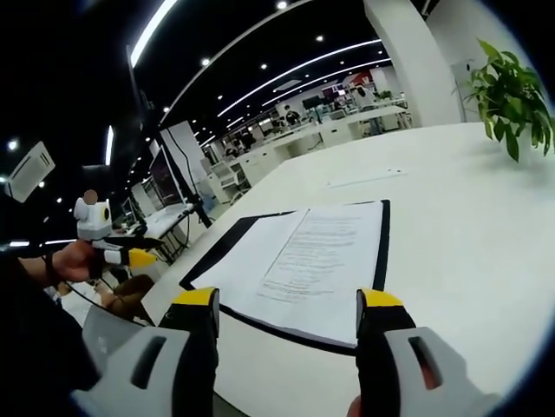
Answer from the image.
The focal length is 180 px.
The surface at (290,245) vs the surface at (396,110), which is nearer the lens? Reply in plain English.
Between the surface at (290,245) and the surface at (396,110), the one that comes first in depth is the surface at (290,245).

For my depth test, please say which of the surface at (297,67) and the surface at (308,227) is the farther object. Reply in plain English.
Between the surface at (297,67) and the surface at (308,227), the greater distance from the camera belongs to the surface at (297,67).

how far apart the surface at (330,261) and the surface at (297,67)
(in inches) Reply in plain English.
Measured in 3D, the distance from the surface at (330,261) to the surface at (297,67) is 213.7 in.

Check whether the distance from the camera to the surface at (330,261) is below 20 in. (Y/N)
Y

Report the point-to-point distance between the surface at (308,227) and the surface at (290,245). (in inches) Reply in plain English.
The direct distance between the surface at (308,227) and the surface at (290,245) works out to 2.4 in.

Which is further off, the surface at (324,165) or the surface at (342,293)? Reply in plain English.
Between the surface at (324,165) and the surface at (342,293), the one lying at greater depth is the surface at (324,165).

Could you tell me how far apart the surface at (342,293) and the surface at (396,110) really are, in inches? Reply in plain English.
The real-world distance between the surface at (342,293) and the surface at (396,110) is approximately 98.2 in.

